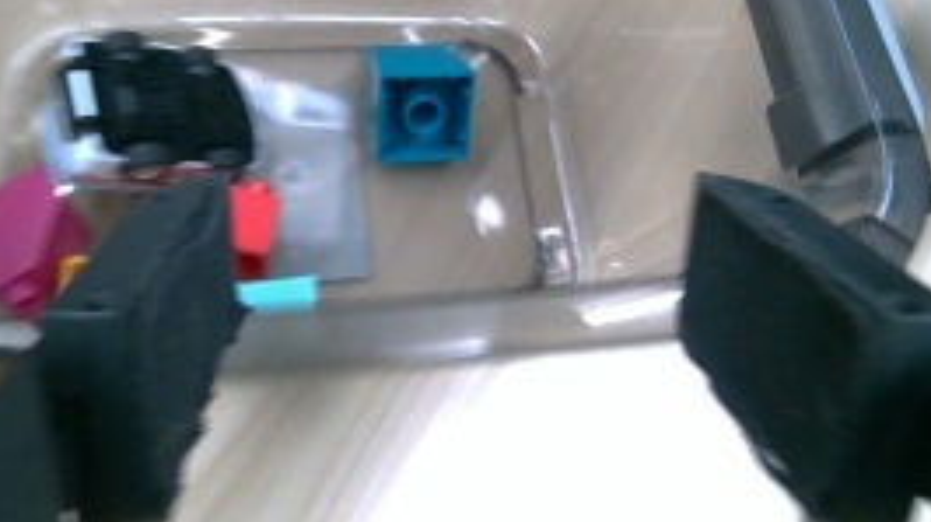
(1) Which one is deeper in the image, the magenta block or the blue brick at 425,75?
Solution: the blue brick
(2) What's the grasp width for the blue brick at 425,75 in cm?
Solution: About 3.2 centimetres.
(3) How much is the distance from the blue brick at 425,75 to the magenta block at 15,229 in cm?
Solution: Straight line: 13.2 centimetres.
